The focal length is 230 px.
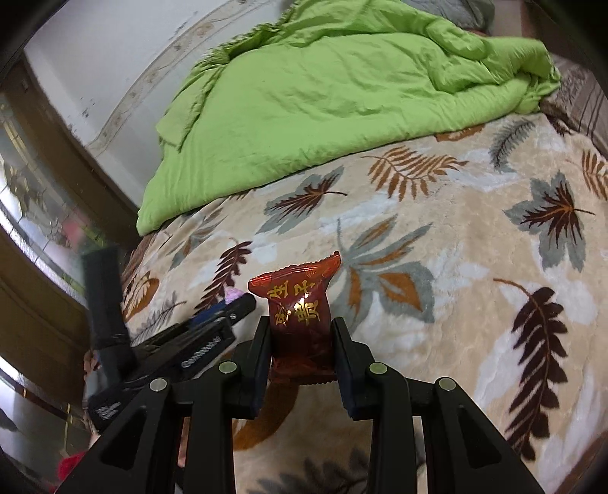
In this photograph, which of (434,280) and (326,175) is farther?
(326,175)

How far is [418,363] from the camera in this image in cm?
14.7

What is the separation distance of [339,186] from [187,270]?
0.946 feet

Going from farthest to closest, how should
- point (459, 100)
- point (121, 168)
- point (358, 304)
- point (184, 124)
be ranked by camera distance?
point (121, 168), point (184, 124), point (459, 100), point (358, 304)

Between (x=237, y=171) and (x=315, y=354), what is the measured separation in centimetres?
46.1

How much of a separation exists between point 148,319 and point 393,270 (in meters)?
0.426

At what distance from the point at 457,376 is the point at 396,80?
533 millimetres

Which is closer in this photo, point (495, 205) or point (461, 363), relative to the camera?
point (461, 363)

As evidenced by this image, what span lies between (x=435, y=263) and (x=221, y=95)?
0.601m

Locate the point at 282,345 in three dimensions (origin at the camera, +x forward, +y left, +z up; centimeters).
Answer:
(10.9, 0.8, -4.1)

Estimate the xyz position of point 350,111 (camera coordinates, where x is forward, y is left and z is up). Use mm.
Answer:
(390, -102, 303)

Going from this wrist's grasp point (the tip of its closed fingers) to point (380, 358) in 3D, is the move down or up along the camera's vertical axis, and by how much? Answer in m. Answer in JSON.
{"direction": "down", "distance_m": 0.040}

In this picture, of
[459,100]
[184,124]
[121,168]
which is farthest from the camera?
[121,168]

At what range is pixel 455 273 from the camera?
0.568 feet

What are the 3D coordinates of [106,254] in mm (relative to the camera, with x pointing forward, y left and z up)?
(109, 121, 5)

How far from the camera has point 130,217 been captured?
95.1cm

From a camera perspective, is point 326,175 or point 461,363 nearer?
point 461,363

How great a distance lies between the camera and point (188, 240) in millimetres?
471

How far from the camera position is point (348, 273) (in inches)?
9.33

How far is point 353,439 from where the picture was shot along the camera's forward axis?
0.130 m

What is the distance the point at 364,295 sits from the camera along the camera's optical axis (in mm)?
212

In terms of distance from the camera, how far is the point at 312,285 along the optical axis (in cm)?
11.7

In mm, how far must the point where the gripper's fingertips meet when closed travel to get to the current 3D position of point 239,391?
65

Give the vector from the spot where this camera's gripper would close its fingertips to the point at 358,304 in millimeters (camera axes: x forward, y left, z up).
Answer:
(81, -53, -3)

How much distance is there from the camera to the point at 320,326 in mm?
109

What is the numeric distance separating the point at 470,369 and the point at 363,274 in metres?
0.138

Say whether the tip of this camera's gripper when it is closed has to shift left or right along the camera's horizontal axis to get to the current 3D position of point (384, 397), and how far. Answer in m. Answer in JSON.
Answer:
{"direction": "right", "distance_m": 0.025}
